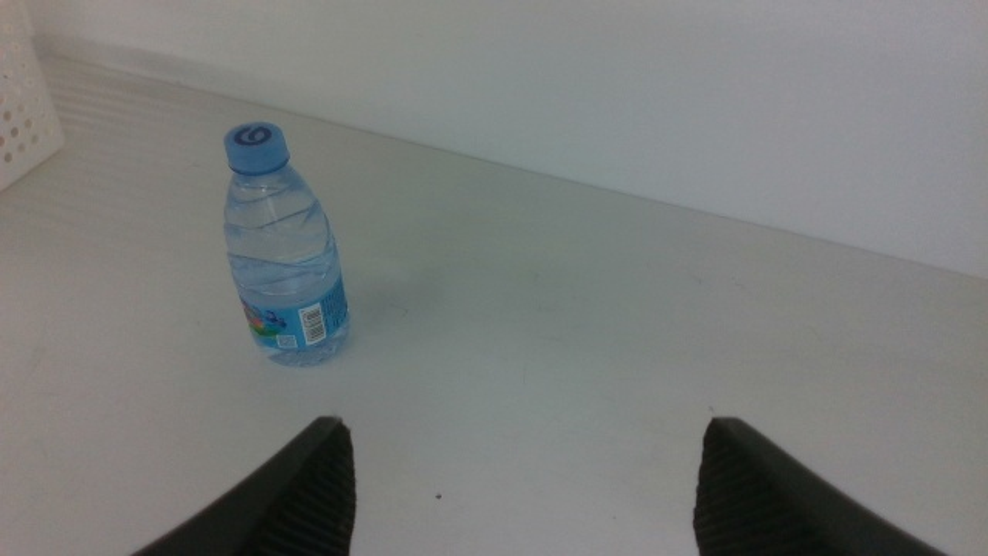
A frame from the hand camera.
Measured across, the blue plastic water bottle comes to 6.1 cm.
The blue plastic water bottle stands 16.8 cm high.
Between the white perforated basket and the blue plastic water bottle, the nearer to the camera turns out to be the blue plastic water bottle.
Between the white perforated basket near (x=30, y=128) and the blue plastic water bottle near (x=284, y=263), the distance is 36.7 cm.
